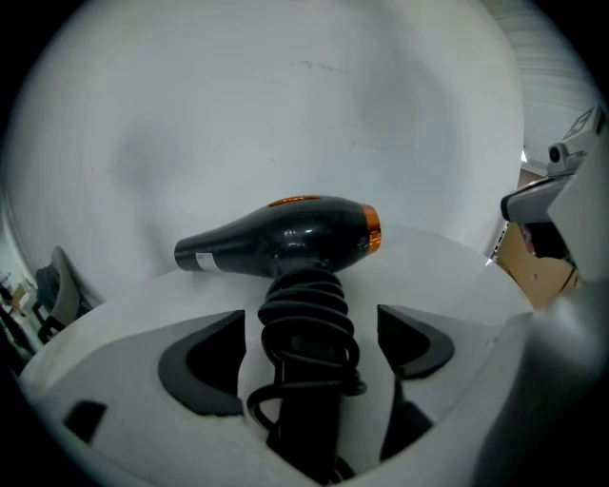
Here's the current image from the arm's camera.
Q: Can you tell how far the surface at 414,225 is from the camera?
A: Somewhere near 371 mm.
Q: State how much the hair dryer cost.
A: The photo doesn't show what the hair dryer cost, so I can't tell.
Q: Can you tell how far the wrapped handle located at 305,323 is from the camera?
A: Roughly 81 mm from the viewpoint.
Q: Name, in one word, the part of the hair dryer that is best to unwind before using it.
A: Cord
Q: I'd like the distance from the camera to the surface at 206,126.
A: Looks like 185 mm.
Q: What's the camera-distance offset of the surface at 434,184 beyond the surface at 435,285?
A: Roughly 167 mm.
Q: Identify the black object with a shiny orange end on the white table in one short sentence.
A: It is a hair dryer.
